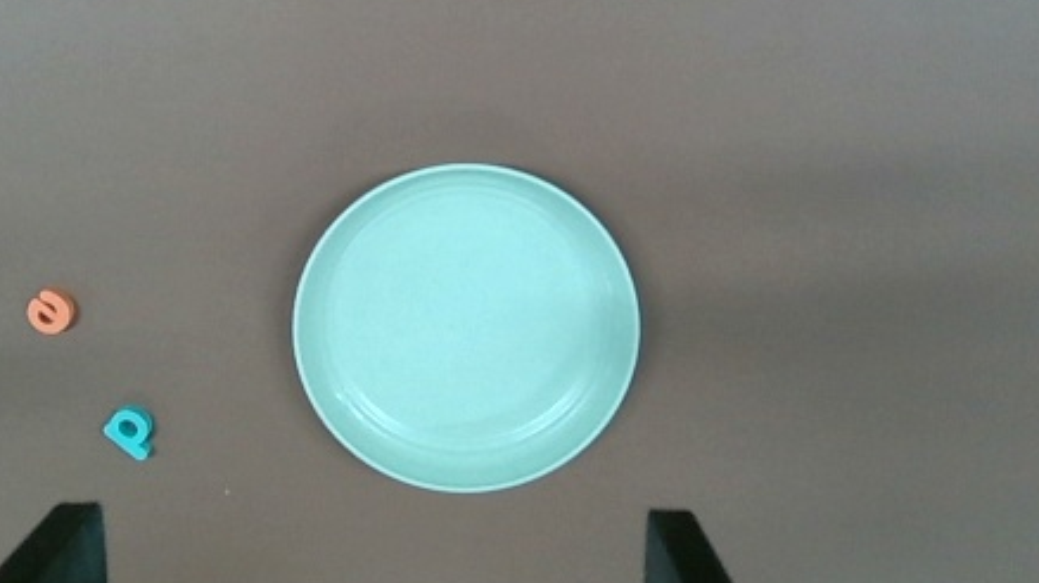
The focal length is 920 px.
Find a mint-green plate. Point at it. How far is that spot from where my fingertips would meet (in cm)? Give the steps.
Where the fingertips would meet: pixel (384, 529), depth ≈ 16.4 cm
Mint-green plate: pixel (468, 309), depth ≈ 54.5 cm
Forward = object depth - fingertip depth = 54.5 - 16.4 = 38.1 cm
Right of the fingertips ≈ 2.5 cm
Down from the fingertips ≈ 0.8 cm
Total distance = √(forward² + right² + down²) = √(38.1² + 2.5² + 0.8²) = 38.2 cm
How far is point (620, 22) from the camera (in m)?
0.52
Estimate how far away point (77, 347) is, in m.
0.56
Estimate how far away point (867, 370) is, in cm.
55.5
